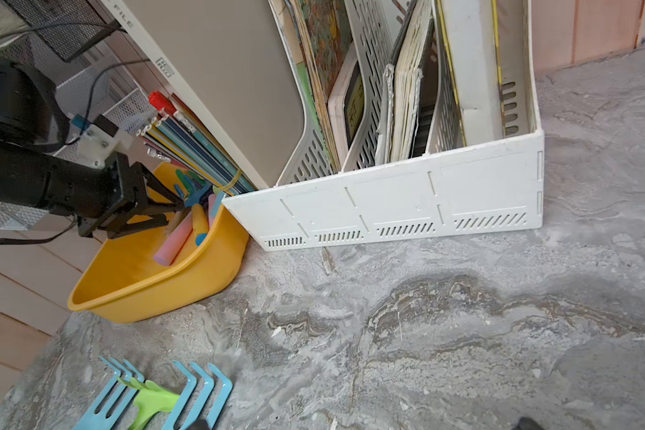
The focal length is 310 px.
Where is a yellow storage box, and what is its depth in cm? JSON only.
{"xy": [146, 290], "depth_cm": 38.1}
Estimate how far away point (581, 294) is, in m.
0.23
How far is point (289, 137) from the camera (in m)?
0.37
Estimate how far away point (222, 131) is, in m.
0.30
